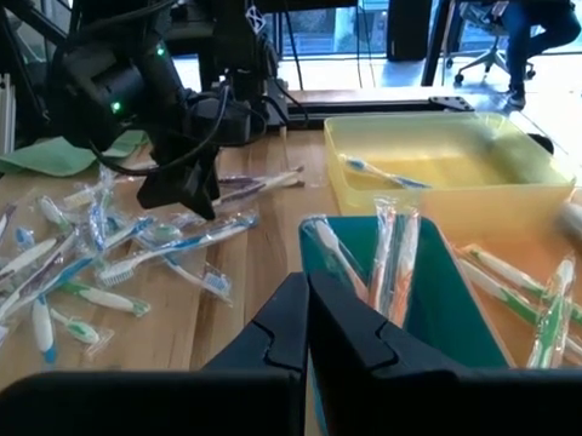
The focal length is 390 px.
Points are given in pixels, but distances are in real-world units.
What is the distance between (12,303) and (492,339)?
0.390 m

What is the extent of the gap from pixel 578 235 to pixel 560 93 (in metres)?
3.361

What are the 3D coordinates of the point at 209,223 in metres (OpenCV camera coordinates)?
(-0.097, 0.006, 0.462)

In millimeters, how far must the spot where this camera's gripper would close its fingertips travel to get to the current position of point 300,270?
303

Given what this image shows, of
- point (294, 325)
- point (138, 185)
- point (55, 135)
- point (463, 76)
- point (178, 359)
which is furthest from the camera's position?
point (463, 76)

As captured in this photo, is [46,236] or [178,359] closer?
[178,359]

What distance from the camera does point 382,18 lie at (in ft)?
11.026

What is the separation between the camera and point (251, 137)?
16.94 inches

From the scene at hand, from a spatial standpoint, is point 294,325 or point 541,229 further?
point 541,229

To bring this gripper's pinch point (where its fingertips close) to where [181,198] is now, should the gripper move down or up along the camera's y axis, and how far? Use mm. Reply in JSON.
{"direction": "up", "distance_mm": 37}

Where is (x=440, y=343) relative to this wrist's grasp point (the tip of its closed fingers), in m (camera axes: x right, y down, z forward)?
(0.115, 0.083, 0.212)

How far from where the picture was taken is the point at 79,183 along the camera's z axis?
528mm

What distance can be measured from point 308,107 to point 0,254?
51.8cm

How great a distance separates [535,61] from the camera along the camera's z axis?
352.8 centimetres

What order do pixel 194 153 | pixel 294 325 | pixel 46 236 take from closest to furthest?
pixel 294 325 → pixel 194 153 → pixel 46 236

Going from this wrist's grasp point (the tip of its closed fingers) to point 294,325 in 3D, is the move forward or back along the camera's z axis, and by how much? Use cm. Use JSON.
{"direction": "back", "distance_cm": 3.8}

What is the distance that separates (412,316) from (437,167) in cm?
28.5

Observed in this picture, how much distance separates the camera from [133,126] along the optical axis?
15.15 inches

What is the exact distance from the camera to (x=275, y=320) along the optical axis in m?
0.074

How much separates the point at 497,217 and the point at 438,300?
15.6 cm

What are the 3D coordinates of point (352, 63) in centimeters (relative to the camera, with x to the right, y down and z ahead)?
(54.2, -137.3, 350.1)

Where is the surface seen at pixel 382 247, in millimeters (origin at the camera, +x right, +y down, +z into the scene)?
(79, 26, 342)

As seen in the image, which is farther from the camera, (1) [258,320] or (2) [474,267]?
(2) [474,267]

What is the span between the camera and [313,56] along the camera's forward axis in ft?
11.775

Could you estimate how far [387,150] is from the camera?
581 millimetres

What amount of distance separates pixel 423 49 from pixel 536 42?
81.3 centimetres

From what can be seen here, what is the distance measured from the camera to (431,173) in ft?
1.825
